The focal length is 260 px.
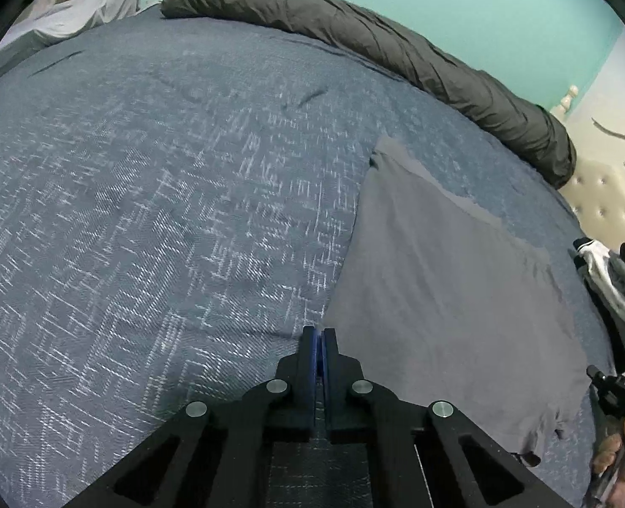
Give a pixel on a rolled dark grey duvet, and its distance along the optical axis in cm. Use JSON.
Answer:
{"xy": [400, 48], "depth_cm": 59.9}

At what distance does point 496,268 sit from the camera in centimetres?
20.7

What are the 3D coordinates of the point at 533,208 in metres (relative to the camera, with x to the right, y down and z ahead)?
(0.548, -0.120, 0.462)

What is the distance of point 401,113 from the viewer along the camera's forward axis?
39.4cm

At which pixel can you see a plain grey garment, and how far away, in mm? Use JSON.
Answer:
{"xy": [443, 281], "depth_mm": 166}

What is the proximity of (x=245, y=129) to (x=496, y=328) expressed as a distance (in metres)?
0.257

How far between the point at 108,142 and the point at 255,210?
129mm

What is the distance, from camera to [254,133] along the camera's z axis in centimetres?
18.7

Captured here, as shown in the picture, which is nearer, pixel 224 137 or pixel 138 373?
pixel 138 373

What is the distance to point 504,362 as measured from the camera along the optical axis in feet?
0.479

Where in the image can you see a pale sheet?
(84, 15)

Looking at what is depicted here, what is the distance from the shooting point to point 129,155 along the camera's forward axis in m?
0.133

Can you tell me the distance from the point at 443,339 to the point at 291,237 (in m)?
0.111

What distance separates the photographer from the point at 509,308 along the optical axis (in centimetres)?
18.3

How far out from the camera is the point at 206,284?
0.112 meters

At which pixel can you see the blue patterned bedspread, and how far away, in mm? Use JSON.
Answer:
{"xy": [147, 188], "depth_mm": 127}

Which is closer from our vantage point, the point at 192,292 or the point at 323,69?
the point at 192,292

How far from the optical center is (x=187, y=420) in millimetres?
56

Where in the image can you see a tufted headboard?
(603,197)

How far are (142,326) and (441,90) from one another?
3.103 feet

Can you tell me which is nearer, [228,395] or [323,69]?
[228,395]

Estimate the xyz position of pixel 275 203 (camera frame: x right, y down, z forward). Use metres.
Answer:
(-0.022, -0.031, 0.155)
